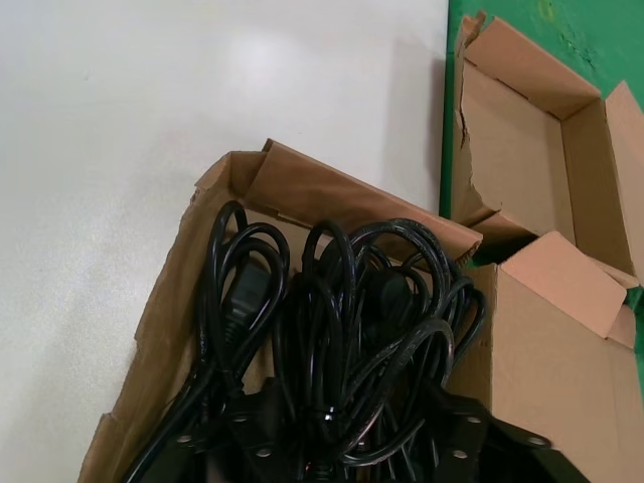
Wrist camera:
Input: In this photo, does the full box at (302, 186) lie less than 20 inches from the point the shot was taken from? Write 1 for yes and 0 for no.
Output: 1
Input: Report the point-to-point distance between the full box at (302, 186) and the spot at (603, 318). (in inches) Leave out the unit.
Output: 12.2
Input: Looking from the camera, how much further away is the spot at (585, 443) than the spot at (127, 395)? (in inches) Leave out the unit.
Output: 5.2
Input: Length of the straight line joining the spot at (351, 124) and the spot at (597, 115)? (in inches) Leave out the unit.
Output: 12.4
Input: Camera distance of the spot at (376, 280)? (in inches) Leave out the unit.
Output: 10.0
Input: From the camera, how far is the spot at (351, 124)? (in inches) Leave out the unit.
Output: 14.0
